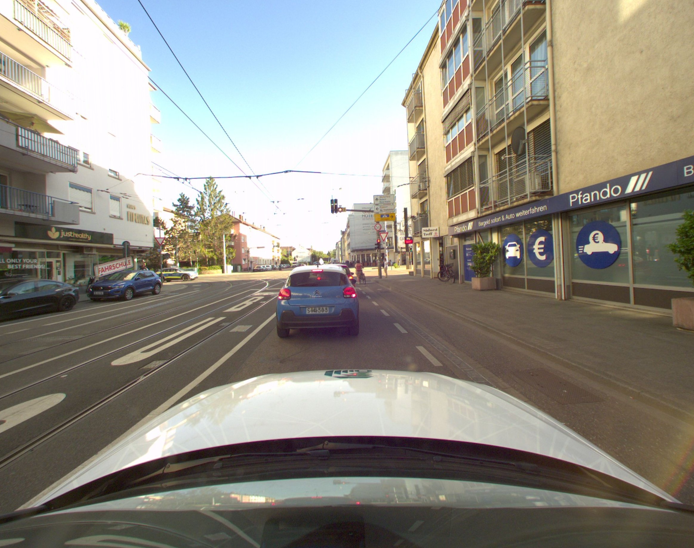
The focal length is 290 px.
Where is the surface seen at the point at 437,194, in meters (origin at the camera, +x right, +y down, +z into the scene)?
(5.50, -4.79, 17.45)

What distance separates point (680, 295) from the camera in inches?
222

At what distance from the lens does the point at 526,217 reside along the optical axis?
29.4 feet

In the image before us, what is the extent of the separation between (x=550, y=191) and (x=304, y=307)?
26.3 ft

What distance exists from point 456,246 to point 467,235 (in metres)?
0.88

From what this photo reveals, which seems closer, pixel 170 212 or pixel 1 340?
pixel 1 340

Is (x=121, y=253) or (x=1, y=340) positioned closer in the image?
(x=1, y=340)

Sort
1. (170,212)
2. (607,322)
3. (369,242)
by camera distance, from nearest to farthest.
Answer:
(607,322) < (170,212) < (369,242)

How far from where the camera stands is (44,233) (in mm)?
14871

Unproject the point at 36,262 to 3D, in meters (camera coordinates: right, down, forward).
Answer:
(-16.40, -0.60, 15.15)

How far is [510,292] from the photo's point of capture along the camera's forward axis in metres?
10.4

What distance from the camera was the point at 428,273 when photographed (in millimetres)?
20093

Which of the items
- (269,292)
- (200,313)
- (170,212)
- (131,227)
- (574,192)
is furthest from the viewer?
(170,212)

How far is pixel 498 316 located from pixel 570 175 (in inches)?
178

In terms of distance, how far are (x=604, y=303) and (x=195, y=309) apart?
11993mm

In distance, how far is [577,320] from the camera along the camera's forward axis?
235 inches

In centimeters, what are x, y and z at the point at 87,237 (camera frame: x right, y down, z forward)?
(-1583, -222, 1747)

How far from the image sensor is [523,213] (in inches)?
358

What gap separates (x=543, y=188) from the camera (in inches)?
333

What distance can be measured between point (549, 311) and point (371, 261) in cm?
6381

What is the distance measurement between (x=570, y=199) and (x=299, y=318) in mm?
7291

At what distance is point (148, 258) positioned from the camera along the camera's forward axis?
56992 mm

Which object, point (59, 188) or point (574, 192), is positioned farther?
point (59, 188)
